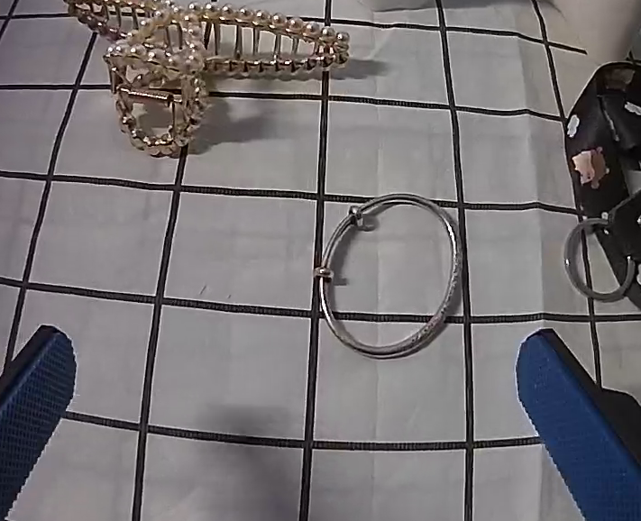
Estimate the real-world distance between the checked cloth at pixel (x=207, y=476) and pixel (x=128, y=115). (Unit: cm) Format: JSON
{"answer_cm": 11.9}

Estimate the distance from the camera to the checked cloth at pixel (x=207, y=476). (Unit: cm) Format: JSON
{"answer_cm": 14.8}

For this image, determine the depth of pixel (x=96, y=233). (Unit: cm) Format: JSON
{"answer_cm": 17.0}

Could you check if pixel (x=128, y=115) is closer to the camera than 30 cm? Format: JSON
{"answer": true}

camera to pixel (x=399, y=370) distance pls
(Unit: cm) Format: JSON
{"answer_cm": 16.2}

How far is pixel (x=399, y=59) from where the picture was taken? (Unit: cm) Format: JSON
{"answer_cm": 20.1}

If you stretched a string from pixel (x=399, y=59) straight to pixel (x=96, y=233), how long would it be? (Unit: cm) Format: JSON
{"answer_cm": 12.9}

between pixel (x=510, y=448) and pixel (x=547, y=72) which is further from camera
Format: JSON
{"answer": "pixel (x=547, y=72)"}

